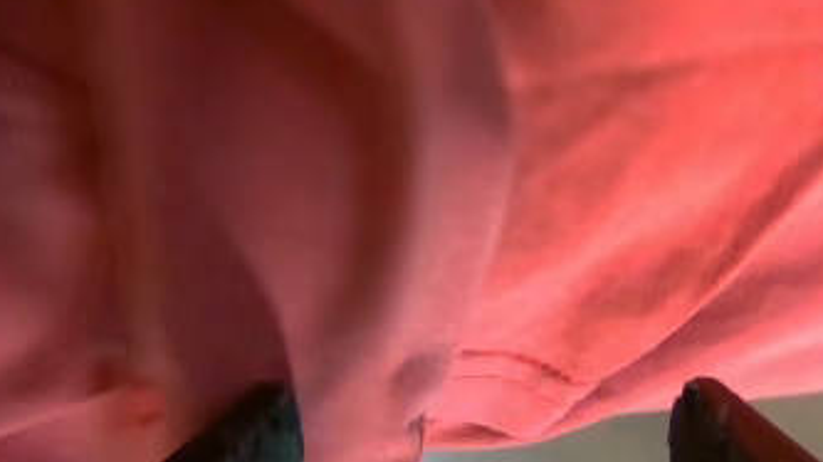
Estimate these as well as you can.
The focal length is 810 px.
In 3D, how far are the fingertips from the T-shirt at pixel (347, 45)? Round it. About 5 centimetres from the T-shirt.
